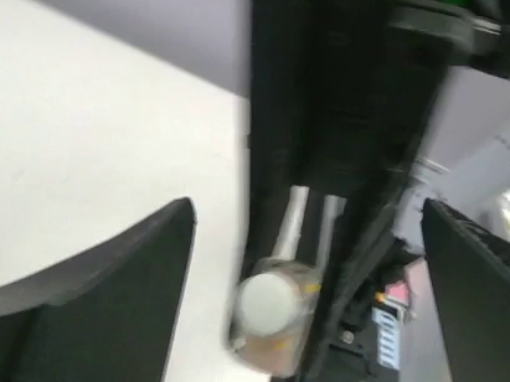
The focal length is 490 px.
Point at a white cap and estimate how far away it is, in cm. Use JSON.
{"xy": [268, 299], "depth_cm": 14.8}
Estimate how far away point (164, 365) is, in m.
0.125
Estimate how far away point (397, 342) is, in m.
0.645
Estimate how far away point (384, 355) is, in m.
0.623
